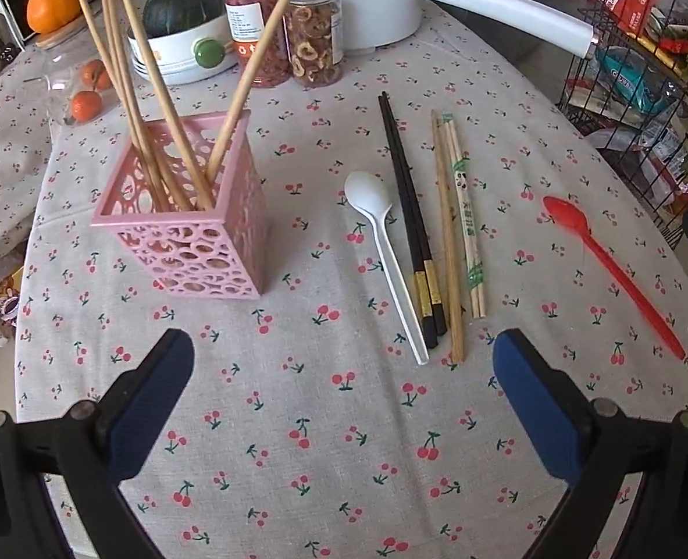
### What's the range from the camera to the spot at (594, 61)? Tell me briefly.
Close to 35.2 centimeters.

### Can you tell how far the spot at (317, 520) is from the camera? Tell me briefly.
Roughly 17.1 centimeters.

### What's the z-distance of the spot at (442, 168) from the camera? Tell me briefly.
27.5 centimeters, roughly.

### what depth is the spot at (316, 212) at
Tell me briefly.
Close to 26.4 centimeters.

